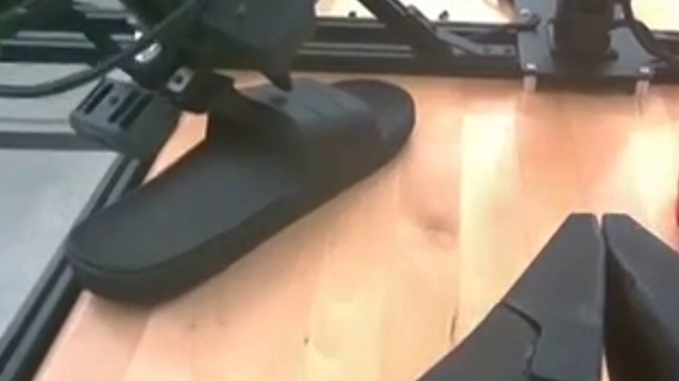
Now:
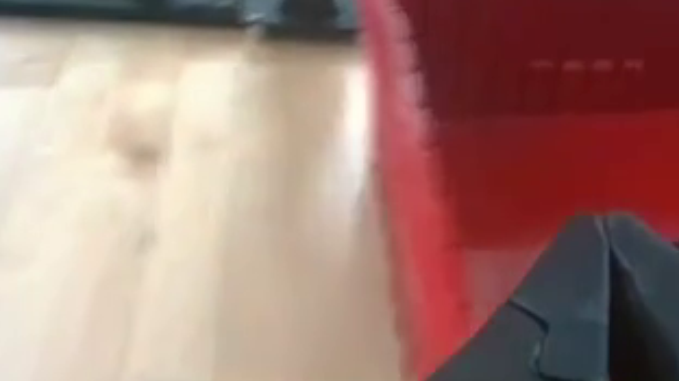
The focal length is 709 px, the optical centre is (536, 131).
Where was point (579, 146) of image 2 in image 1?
out of view
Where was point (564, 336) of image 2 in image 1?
on the gripper
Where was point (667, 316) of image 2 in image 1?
on the gripper
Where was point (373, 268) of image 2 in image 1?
out of view
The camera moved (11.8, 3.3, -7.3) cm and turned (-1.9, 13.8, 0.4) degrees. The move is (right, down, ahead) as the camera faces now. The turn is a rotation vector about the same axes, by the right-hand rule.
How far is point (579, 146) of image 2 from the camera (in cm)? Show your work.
In image 1: out of view, so can't triangulate
Estimated depth ≈ 66.2 cm
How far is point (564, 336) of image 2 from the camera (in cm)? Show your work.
In image 1: it moves with the camera, so can't triangulate
Estimated depth ≈ 6.7 cm
